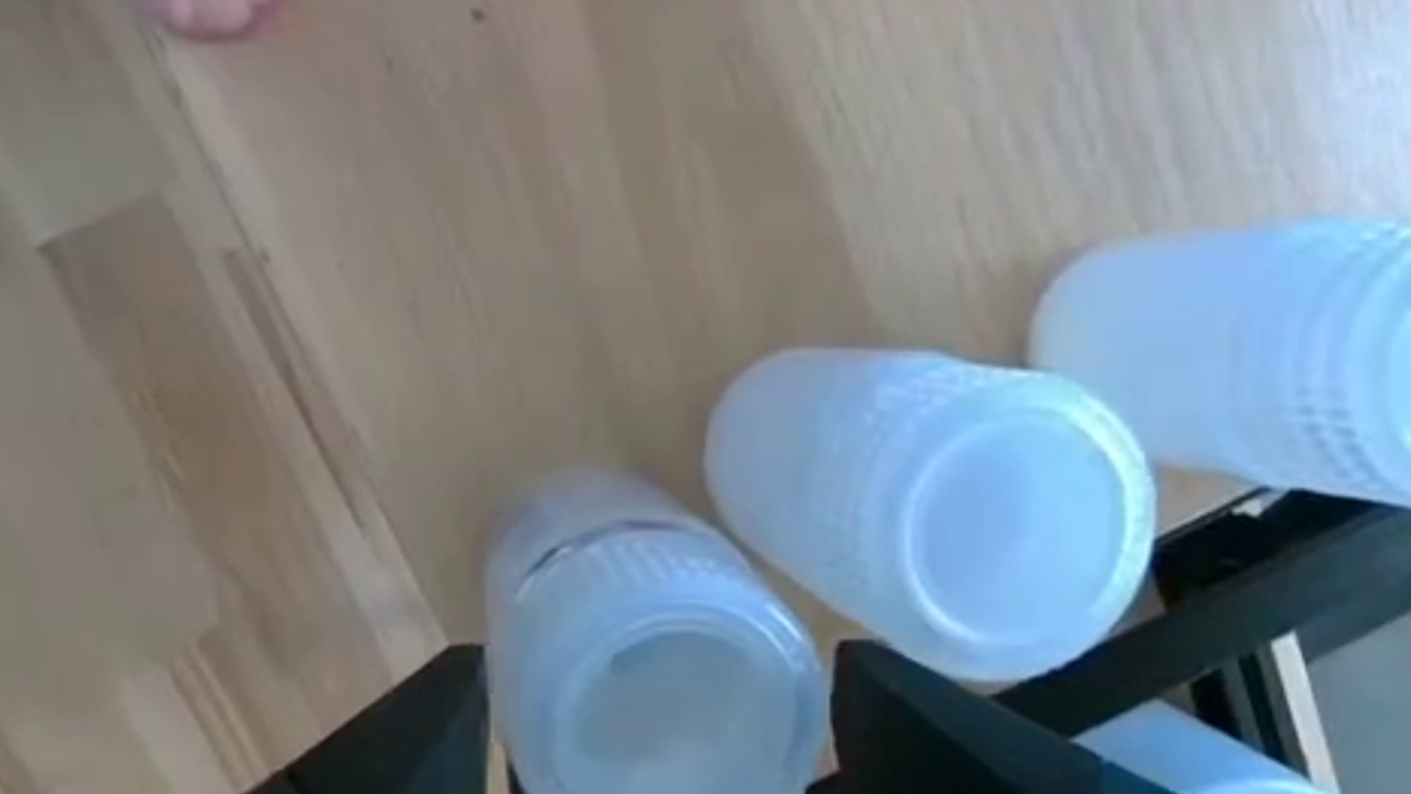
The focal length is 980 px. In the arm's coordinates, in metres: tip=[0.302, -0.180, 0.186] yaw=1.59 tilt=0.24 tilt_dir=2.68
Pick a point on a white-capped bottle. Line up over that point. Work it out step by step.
White-capped bottle: pixel (652, 704)
Going straight down, the gripper lands at: (677, 679)
Offset right in the image ≈ -0.004 m
Offset up in the image ≈ 0.000 m
Image right, in the arm's axes = (cos(yaw), sin(yaw)) = (cos(1.59), sin(1.59)) = (-0.019, 1.000)
Image up, in the arm's axes = (-sin(yaw), cos(yaw)) = (-1.000, -0.019)
Move = offset right · image right + offset up · image up = -0.004 · (-0.019, 1.000) + 0.000 · (-1.000, -0.019) = (0.000, -0.004) m
New position = tip + move = (0.302, -0.180) + (0.000, -0.004) = (0.302, -0.184) m
Distance to move = √(0.000² + (-0.004)²) = 0.004 m
Already lined up (within 0.02 m)? 0.004 < 0.02, so yes
